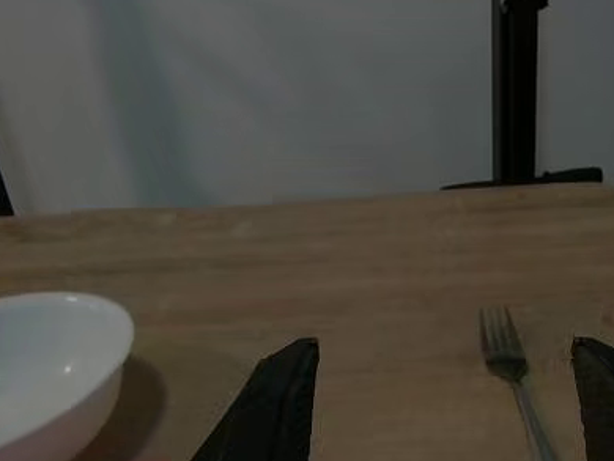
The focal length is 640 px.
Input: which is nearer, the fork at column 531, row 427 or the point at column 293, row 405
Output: Weighing the fork at column 531, row 427 against the point at column 293, row 405 for camera distance, the nearer is the point at column 293, row 405.
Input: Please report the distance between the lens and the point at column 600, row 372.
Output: The distance between the lens and the point at column 600, row 372 is 92 millimetres.
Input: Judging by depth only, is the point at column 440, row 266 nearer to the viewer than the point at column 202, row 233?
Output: Yes.
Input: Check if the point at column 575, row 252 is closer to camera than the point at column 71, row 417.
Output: No.
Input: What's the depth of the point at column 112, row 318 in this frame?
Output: The point at column 112, row 318 lies at roughly 353 millimetres from the camera.
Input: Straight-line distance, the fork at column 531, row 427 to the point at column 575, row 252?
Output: The Euclidean distance from the fork at column 531, row 427 to the point at column 575, row 252 measures 210 millimetres.
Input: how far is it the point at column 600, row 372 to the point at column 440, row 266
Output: The actual distance between the point at column 600, row 372 and the point at column 440, row 266 is close to 377 millimetres.
